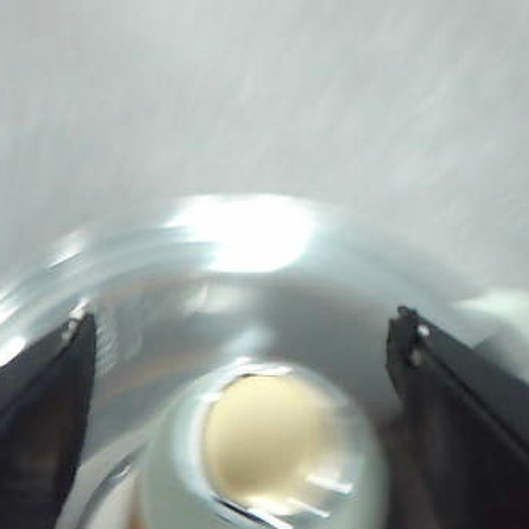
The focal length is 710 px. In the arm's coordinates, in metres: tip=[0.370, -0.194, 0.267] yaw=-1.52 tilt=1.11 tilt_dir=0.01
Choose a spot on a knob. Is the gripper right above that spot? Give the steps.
Knob: at (264, 441)
Going straight down, the gripper lands at: (224, 469)
Gap right in the picture ≈ 0.009 m
Gap up in the picture ≈ 0.007 m
Picture right, in the arm's axes = (cos(yaw), sin(yaw)) = (cos(-1.52), sin(-1.52)) = (0.051, -0.999)
Picture up, in the arm's axes = (-sin(yaw), cos(yaw)) = (0.999, 0.051)
Move = gap right × picture right + gap up × picture up = 0.009 × (0.051, -0.999) + 0.007 × (0.999, 0.051) = (0.007, -0.009) m
New position = tip + move = (0.370, -0.194) + (0.007, -0.009) = (0.377, -0.203) m
Length of the move = √(0.007² + (-0.009)²) = 0.011 m
Lined up (within 0.02 m)? 0.011 < 0.02, so yes
